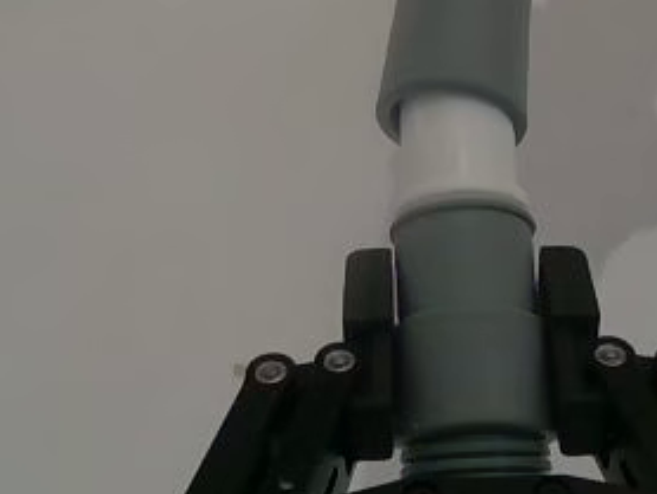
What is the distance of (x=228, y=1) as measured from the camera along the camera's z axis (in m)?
0.368

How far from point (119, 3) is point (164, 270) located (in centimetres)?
13.9

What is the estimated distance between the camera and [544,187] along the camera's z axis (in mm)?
276

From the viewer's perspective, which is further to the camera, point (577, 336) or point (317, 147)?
point (317, 147)

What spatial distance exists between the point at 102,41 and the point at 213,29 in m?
0.049

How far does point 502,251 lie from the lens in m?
0.147

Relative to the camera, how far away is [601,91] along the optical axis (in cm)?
28.6

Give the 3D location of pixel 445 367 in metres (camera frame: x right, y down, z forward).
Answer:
(0.018, 0.018, 0.140)

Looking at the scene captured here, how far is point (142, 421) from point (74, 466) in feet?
0.074

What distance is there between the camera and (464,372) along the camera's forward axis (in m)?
0.140

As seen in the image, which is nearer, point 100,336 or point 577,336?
point 577,336

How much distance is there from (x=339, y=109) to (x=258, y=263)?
0.062m

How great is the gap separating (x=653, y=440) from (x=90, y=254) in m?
0.235

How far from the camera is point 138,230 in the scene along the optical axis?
0.322 m

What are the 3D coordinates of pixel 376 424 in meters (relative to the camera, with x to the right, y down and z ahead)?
(0.007, 0.026, 0.139)

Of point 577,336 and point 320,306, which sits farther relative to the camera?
point 320,306

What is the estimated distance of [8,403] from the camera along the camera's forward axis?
0.302 meters

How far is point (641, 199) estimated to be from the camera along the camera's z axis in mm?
263

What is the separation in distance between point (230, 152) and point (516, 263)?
0.193m

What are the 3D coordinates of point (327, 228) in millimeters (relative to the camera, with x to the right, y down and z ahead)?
(0, -6, 296)

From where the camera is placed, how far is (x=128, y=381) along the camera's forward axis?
0.292 meters
